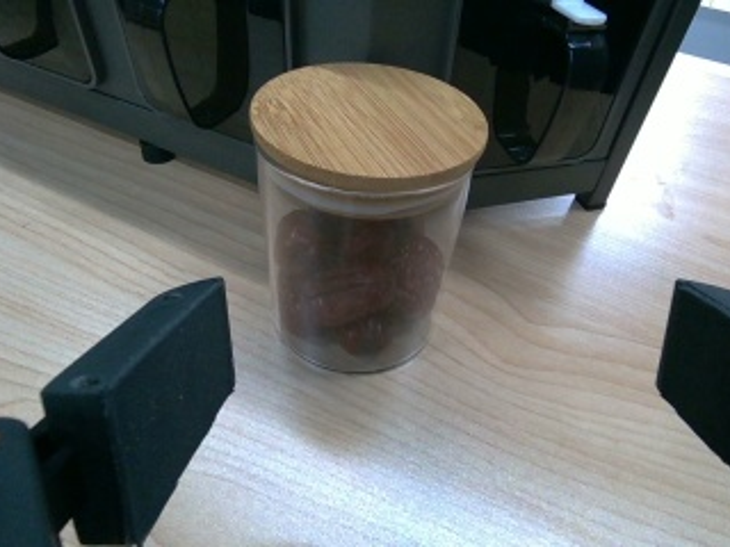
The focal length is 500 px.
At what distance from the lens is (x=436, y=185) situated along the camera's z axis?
11.1 centimetres

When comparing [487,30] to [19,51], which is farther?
[19,51]

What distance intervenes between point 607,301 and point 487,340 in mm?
57

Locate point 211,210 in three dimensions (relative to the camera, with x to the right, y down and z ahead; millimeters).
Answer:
(-64, -26, 214)

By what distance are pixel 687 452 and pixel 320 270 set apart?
0.405 ft

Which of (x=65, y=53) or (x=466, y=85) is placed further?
(x=65, y=53)

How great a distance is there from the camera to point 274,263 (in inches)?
5.64

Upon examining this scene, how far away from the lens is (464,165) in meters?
0.113

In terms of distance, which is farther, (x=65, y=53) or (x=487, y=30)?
(x=65, y=53)

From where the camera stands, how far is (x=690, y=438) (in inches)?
5.78

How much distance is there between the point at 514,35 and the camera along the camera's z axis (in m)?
0.158

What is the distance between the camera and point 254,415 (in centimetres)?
14.7

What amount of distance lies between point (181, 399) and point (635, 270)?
19.1cm

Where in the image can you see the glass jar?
(366,215)

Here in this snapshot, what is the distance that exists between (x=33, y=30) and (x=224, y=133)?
0.306ft

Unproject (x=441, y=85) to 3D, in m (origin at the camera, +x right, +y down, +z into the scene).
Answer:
(0.022, -0.053, 0.140)

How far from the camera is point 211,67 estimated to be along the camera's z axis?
176 mm

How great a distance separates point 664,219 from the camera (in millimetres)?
231
